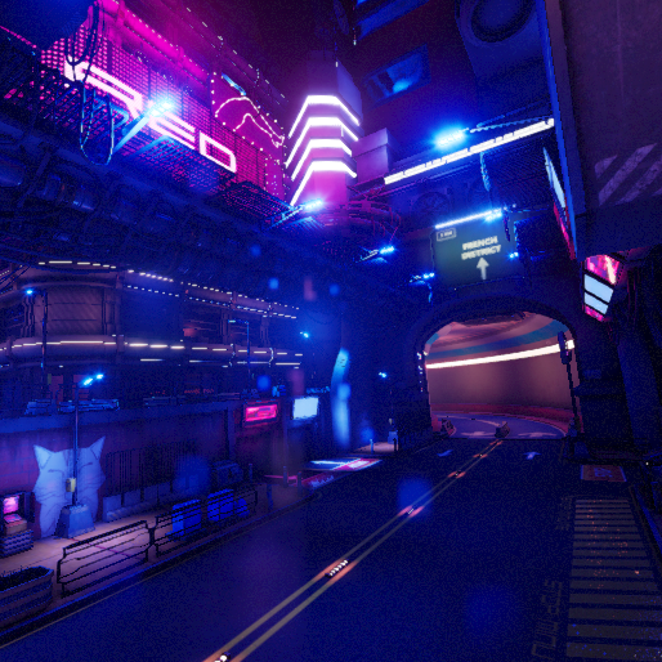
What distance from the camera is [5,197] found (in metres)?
11.4

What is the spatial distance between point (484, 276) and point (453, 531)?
2393cm

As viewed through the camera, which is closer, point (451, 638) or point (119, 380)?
point (451, 638)

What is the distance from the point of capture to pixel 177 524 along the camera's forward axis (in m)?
14.7

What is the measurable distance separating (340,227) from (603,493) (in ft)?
74.8

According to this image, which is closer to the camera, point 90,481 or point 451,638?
point 451,638

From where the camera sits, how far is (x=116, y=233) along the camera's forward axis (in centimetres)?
1437

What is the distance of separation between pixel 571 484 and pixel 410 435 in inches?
547

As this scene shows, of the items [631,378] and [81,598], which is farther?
[631,378]

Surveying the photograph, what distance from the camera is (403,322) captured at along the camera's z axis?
3807cm

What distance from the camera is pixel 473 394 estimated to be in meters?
68.7

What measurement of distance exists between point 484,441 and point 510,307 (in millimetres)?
11611

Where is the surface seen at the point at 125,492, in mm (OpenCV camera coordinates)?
(-9231, 7217, 17851)

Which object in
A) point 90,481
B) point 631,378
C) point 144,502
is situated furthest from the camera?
point 631,378

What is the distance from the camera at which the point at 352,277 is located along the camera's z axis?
2733 cm

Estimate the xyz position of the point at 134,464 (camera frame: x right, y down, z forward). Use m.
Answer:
(-9.35, 6.30, 18.94)

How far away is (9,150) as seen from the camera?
10922 millimetres

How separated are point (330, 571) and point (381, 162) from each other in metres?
39.4

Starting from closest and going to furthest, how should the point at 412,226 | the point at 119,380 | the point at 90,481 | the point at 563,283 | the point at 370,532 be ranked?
the point at 370,532, the point at 90,481, the point at 119,380, the point at 563,283, the point at 412,226

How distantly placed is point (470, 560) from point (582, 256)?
9064 millimetres

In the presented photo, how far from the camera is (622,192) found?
240 inches

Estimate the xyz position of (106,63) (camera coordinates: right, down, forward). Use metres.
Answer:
(-14.24, -16.87, 25.01)

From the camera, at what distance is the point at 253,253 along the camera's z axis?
1938cm
